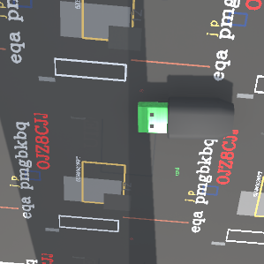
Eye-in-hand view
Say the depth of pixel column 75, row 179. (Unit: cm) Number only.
21.5
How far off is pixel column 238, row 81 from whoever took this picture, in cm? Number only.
18.3
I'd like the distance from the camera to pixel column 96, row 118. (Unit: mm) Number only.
197
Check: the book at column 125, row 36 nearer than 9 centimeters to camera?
No
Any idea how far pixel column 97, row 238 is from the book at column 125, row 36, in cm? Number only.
10.5
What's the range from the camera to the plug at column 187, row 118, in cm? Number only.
18.2
